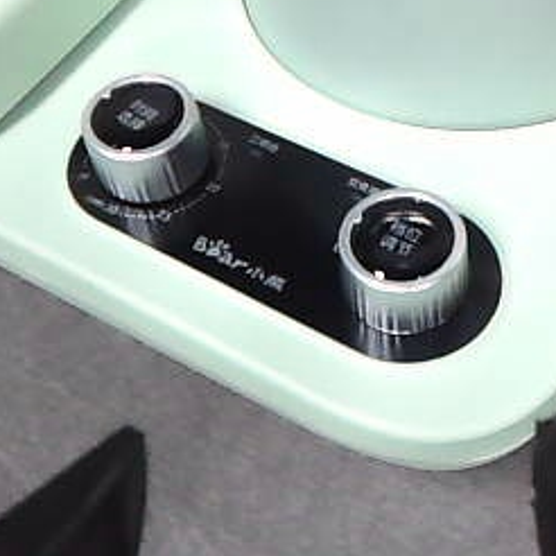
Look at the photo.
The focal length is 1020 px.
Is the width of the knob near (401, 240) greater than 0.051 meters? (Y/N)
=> N.
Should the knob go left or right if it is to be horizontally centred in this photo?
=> left
